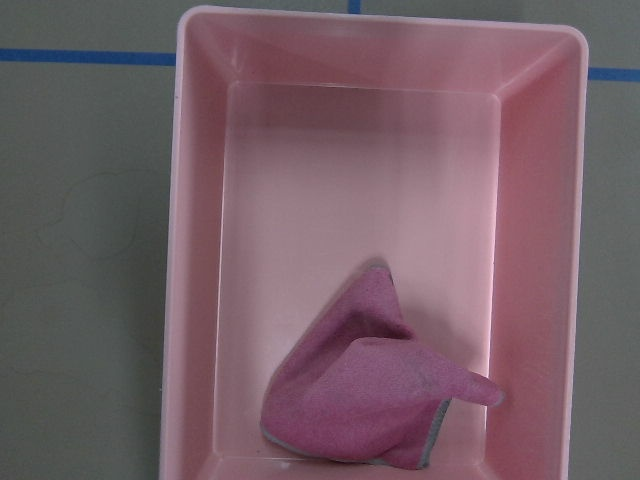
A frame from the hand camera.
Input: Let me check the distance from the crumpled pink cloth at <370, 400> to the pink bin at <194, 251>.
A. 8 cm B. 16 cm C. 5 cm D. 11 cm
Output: B
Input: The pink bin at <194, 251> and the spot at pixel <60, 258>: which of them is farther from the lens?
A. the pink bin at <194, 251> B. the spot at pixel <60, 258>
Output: B
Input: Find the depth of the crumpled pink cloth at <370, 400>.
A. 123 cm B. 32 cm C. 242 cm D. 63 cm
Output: B
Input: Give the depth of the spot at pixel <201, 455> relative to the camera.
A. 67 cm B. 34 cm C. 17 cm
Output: B
